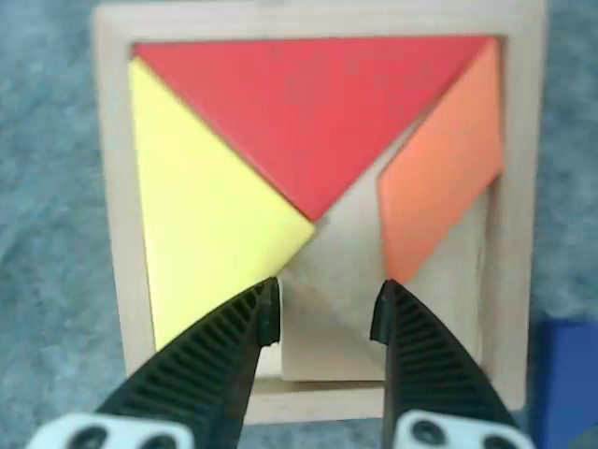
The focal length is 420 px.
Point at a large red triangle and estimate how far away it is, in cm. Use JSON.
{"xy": [308, 112], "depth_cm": 12.9}
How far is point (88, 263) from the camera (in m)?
0.149
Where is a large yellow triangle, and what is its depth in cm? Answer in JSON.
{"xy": [201, 243], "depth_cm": 13.7}
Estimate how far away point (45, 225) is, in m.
0.147
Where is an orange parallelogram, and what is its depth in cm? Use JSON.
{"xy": [439, 178], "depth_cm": 13.2}
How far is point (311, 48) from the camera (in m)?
0.127
